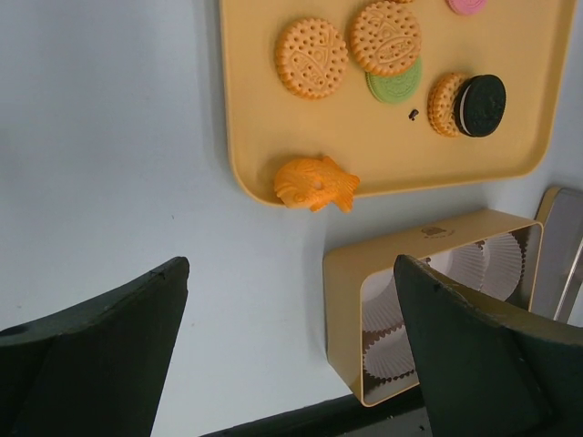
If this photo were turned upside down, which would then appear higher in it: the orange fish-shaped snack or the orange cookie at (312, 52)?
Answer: the orange fish-shaped snack
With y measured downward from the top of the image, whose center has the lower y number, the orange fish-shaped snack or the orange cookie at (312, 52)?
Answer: the orange cookie
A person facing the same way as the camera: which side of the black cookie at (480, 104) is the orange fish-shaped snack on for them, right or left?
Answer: left
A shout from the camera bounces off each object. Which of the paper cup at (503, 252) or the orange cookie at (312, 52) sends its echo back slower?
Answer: the paper cup
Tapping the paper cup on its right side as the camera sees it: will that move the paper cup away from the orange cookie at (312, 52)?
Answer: no
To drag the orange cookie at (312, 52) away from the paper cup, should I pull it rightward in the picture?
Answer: no
